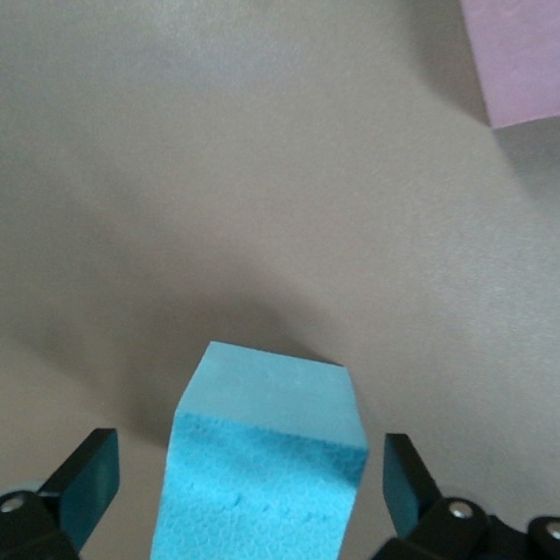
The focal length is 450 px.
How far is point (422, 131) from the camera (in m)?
0.170
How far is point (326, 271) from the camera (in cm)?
18.3
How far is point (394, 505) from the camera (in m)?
0.134
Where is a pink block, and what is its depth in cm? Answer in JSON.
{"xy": [552, 57], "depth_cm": 12.3}
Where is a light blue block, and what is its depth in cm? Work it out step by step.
Location: (267, 452)
Opposite edges: (170, 448), (357, 484)
Span in pixels = √((357 - 170)² + (484 - 448)²) = 190 px
Real span ≈ 5.7 cm
Depth = focal length · real span / span in pixels = 450 · 5.7 / 190 = 13.5 cm
